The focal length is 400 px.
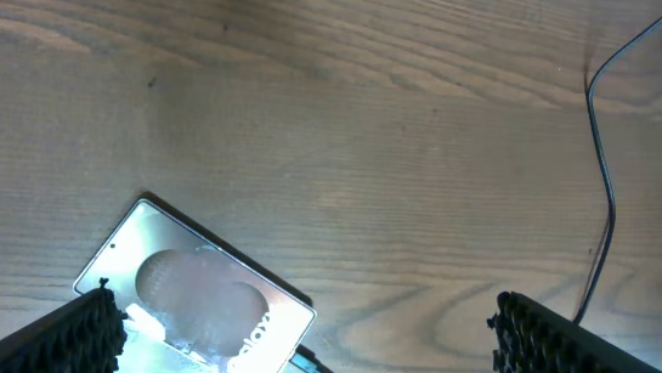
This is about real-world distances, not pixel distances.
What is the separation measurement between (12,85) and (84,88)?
0.04 metres

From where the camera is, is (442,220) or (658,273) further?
(658,273)

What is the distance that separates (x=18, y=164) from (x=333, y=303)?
0.25 m

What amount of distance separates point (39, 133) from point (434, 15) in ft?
1.13

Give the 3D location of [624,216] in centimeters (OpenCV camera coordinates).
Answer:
(33.9, 3.5, 46.4)

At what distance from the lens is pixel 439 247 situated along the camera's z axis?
1.227 ft

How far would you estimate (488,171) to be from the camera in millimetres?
396

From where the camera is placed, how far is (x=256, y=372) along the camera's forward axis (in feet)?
1.00

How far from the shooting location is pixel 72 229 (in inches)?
10.54

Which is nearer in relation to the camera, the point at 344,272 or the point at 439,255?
the point at 344,272

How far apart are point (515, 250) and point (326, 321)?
0.21m

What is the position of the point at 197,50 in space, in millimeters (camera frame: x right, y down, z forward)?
(-104, -106, 299)

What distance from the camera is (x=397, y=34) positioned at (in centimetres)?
36.2

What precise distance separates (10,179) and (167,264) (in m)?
0.12

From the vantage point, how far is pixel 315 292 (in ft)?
1.08

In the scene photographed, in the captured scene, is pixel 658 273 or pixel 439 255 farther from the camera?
pixel 658 273

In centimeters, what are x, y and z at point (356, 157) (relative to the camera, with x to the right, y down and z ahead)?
(2.2, -2.6, 34.6)

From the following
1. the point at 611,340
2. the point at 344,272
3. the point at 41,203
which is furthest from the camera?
the point at 611,340

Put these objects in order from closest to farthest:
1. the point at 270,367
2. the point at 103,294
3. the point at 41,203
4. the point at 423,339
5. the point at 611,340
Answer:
1. the point at 103,294
2. the point at 41,203
3. the point at 270,367
4. the point at 423,339
5. the point at 611,340

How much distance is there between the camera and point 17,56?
0.26 m

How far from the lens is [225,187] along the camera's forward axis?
12.06 inches

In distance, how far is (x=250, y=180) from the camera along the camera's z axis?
0.31m

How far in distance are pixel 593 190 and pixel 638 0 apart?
0.811 ft
